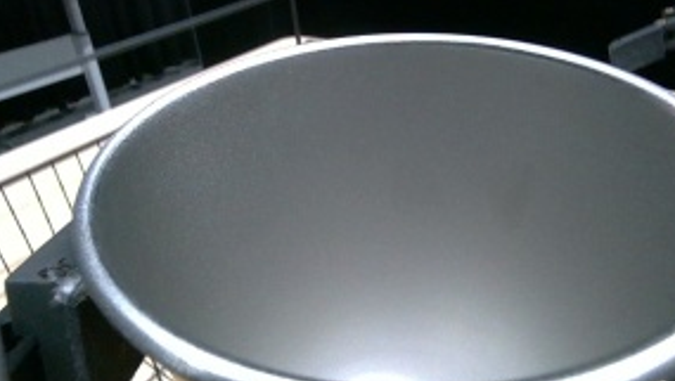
The spot at (654, 306) and the spot at (470, 270): which is further from the camera?
=> The spot at (470, 270) is further away.
What's farther from the viewpoint: the spot at (569, 341) or the spot at (671, 292)?
=> The spot at (569, 341) is further.
What's the depth to the spot at (107, 121)?
=> About 489 mm from the camera.
How far is the spot at (107, 121) to the spot at (351, 256)?
=> 449 mm or so.
hey which is further back, the spot at (50, 147) or the spot at (351, 256)
=> The farther one is the spot at (50, 147).
If you measured straight from the spot at (50, 147) to the spot at (569, 341) with a ruler, what would you get?
=> roughly 470 mm
